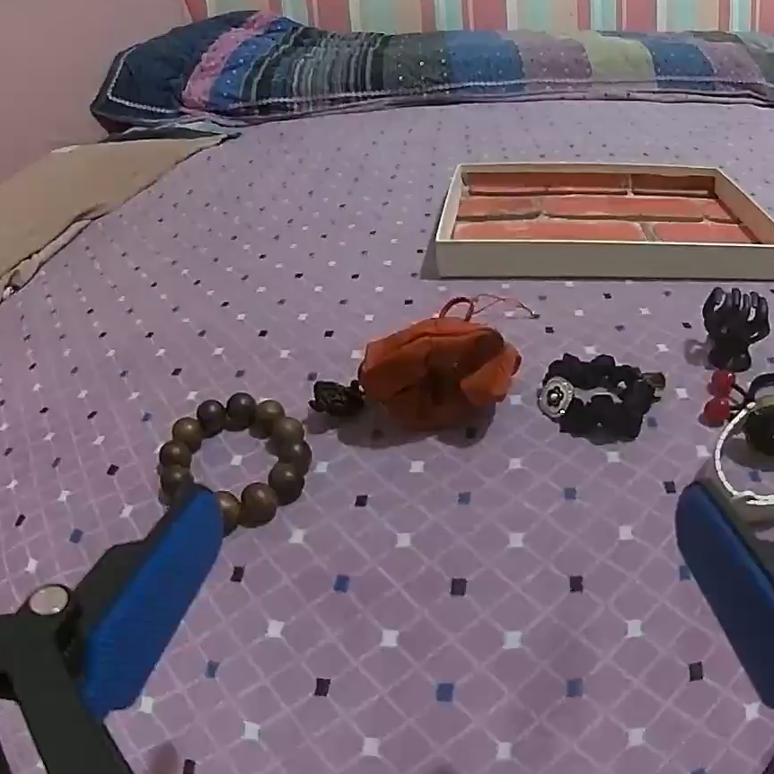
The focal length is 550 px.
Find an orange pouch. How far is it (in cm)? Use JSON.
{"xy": [439, 368], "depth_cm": 30.0}
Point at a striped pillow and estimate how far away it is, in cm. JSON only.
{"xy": [490, 69], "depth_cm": 120.6}
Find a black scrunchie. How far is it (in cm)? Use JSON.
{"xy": [597, 395], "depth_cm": 30.7}
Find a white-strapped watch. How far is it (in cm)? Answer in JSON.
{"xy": [772, 451], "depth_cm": 27.4}
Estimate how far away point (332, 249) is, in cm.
56.3
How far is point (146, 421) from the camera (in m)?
0.33
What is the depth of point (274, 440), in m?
0.31
